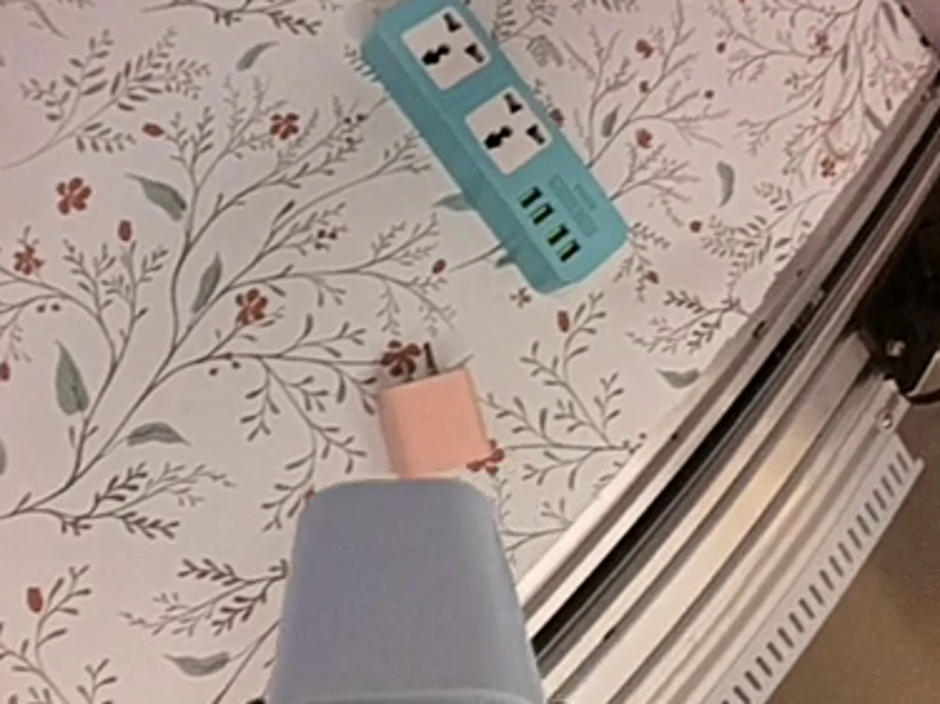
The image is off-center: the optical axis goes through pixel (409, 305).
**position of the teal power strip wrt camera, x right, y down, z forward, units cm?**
[1.9, -10.9, 39.5]

